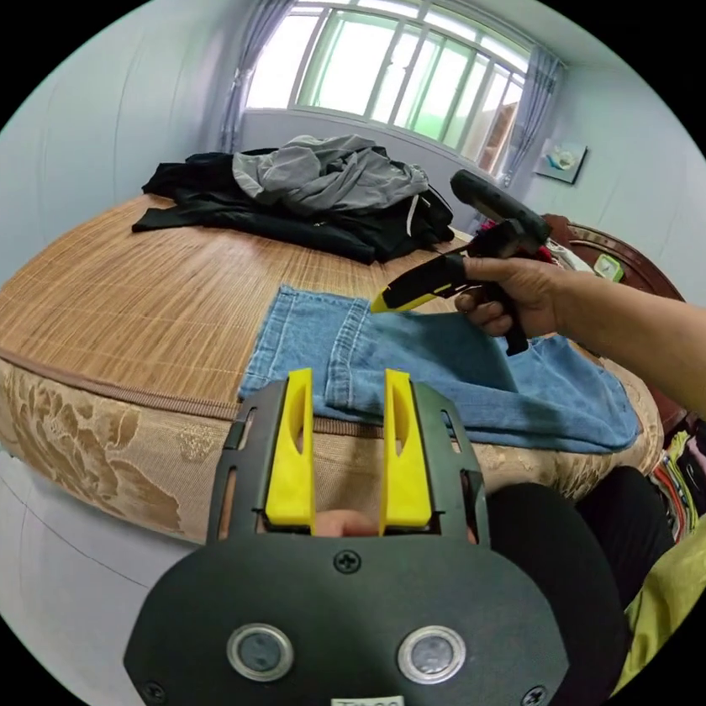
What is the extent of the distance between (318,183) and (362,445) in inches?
29.91

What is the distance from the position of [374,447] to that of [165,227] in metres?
0.85

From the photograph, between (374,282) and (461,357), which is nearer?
(461,357)

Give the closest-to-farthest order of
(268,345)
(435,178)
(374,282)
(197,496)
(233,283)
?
(197,496), (268,345), (233,283), (374,282), (435,178)

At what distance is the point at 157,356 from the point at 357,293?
1.230 ft

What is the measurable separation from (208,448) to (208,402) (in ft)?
0.16

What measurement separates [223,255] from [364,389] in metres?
0.46

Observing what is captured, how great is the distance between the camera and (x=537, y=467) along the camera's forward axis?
28.1 centimetres

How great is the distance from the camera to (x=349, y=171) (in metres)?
0.70

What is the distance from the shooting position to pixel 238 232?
603 millimetres

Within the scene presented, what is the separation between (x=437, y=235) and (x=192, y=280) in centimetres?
96.9

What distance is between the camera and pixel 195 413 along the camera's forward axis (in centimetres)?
20.6

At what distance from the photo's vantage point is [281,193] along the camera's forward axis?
0.61m

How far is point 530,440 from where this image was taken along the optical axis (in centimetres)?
29.9

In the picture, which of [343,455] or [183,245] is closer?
[343,455]

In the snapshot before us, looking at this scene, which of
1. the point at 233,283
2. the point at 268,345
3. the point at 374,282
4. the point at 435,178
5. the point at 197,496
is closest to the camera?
the point at 197,496

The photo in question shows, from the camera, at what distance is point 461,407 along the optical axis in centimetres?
27.9

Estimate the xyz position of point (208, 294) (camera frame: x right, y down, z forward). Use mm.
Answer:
(-245, -105, 356)

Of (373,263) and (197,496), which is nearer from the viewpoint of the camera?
(197,496)

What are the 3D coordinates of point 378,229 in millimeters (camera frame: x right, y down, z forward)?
(83, -399, 712)

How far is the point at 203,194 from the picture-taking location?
674mm

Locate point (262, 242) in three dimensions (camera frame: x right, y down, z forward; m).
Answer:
(-0.239, -0.302, 0.581)

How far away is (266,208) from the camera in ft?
2.14
